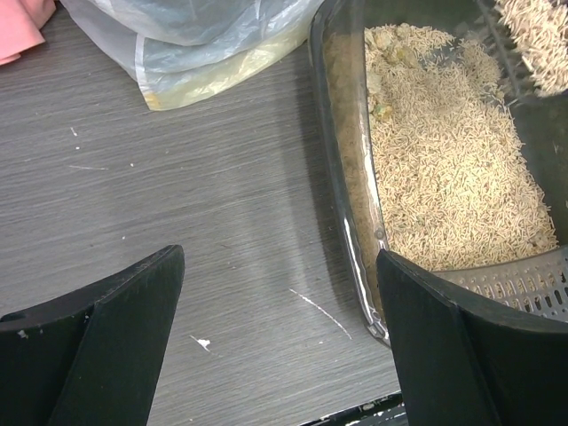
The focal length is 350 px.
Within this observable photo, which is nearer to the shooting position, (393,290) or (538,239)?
(393,290)

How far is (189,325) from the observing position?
329mm

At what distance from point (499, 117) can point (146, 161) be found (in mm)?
390

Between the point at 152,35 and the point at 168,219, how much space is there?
0.535ft

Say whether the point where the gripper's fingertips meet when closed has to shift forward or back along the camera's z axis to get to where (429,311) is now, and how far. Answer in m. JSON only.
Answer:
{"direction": "back", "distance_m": 0.054}

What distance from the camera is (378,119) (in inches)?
14.37

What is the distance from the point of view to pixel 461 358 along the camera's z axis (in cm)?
7.9

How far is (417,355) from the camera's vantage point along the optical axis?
0.342ft

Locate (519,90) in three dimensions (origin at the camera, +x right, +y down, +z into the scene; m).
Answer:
(0.261, -0.137, 0.379)

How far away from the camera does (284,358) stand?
33.4 cm

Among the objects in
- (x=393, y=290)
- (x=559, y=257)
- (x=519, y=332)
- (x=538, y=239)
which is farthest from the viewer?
(x=538, y=239)

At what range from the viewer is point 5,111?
1.112 feet

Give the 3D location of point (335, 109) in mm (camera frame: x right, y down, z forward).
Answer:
(44, -91, 300)

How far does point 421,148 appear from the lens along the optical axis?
36.3cm

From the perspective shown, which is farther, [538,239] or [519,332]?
[538,239]

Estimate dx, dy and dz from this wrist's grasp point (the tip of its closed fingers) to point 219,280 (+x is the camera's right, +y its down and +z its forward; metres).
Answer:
(-0.061, 0.048, 0.188)

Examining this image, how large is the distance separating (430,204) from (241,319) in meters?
0.22

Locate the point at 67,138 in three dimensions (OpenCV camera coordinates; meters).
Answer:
(-0.216, -0.076, 0.342)

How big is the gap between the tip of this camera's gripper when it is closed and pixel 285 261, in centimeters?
20.0

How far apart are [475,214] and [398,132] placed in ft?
0.39

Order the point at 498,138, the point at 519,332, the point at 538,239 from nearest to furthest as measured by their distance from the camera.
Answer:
the point at 519,332 < the point at 538,239 < the point at 498,138

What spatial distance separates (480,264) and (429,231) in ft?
0.23

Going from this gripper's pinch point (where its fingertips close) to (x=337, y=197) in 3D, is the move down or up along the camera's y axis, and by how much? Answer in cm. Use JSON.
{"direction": "up", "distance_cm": 3.2}

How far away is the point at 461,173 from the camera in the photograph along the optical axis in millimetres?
362

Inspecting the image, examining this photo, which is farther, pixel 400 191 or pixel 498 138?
pixel 498 138

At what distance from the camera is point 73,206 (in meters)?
0.33

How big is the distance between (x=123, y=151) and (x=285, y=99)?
0.573ft
